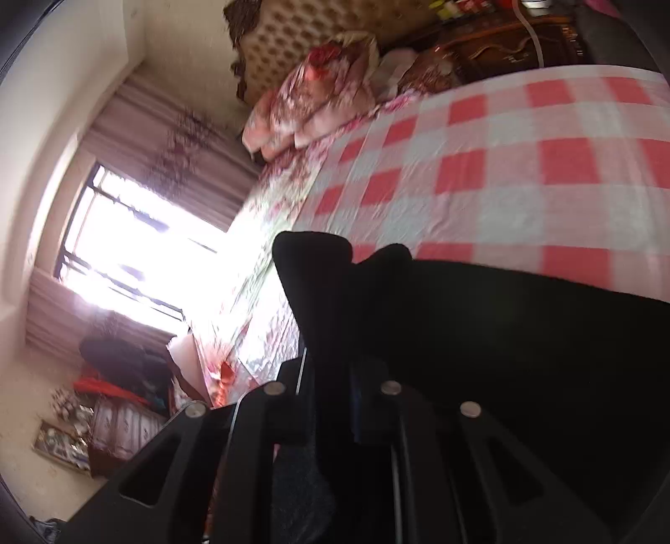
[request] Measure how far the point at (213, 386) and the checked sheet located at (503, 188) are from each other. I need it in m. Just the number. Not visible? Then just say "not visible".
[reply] 1.21
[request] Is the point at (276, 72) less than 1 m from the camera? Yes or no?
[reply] no
